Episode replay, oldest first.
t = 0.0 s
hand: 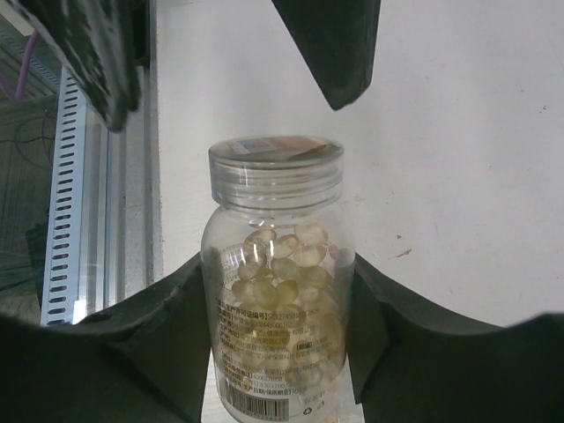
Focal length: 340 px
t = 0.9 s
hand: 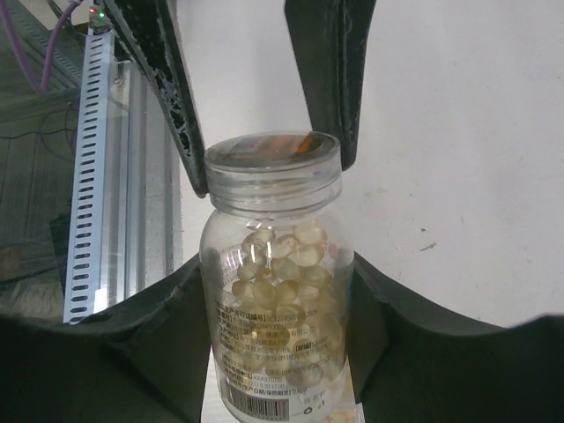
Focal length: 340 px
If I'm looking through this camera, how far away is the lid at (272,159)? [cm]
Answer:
9.0
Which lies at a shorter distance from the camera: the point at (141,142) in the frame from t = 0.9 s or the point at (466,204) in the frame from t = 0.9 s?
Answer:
point at (466,204) in the frame from t = 0.9 s
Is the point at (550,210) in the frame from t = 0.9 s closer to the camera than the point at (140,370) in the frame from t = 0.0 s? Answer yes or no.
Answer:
no
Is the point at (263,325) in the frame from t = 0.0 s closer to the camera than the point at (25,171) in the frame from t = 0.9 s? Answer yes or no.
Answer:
yes
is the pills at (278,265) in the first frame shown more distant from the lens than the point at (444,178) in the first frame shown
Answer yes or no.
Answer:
no
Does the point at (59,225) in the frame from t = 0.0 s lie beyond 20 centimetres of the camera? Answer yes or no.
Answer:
yes
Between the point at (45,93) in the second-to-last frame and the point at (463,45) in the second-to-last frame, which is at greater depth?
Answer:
point at (45,93) in the second-to-last frame
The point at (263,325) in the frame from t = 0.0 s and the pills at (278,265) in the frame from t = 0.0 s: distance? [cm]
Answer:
1.9
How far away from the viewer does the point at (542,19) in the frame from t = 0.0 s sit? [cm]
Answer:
38.4
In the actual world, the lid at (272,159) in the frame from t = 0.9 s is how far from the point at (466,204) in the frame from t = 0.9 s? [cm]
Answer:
28.3
